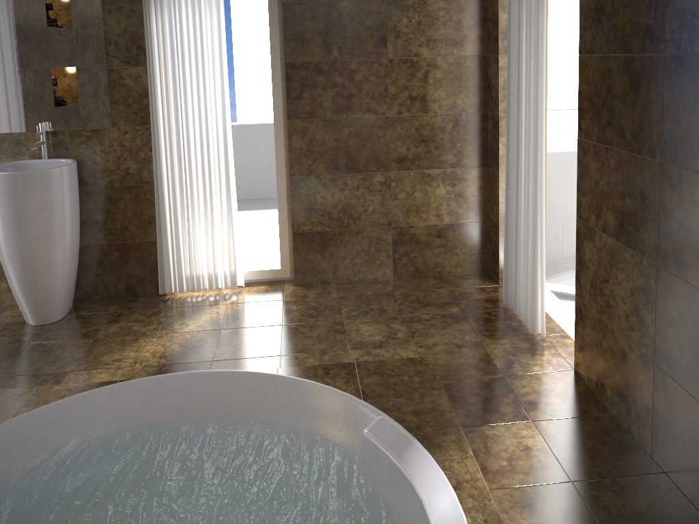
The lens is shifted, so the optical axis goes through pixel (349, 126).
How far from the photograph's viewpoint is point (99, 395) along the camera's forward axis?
227 centimetres

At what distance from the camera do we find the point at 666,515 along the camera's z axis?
184 cm

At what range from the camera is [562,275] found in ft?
11.7

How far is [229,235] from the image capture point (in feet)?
11.9

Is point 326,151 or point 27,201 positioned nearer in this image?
point 27,201

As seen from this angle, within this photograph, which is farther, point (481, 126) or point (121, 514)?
point (481, 126)

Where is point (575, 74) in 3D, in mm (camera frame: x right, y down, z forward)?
(1296, -300, 3379)

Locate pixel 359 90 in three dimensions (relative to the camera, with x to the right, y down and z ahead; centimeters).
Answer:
(6, -22, 365)

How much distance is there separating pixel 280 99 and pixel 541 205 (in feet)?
5.58

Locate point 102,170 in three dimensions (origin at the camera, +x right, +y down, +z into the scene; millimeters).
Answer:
(-1494, 266, 3572)

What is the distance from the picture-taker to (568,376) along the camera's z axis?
8.66 feet

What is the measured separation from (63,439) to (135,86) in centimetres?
197

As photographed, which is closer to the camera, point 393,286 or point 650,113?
point 650,113

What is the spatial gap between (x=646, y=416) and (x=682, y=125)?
1082 mm

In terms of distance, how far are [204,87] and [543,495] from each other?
263 cm

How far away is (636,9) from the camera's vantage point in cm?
207

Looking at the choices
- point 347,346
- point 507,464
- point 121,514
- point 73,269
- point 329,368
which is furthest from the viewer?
point 73,269

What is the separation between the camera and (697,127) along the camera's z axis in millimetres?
1782

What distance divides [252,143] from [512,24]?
369 centimetres

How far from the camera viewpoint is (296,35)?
358 centimetres

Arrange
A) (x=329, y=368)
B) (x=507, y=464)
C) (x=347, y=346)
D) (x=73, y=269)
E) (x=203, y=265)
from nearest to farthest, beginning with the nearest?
1. (x=507, y=464)
2. (x=329, y=368)
3. (x=347, y=346)
4. (x=73, y=269)
5. (x=203, y=265)

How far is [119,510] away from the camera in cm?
183

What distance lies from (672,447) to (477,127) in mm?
2088
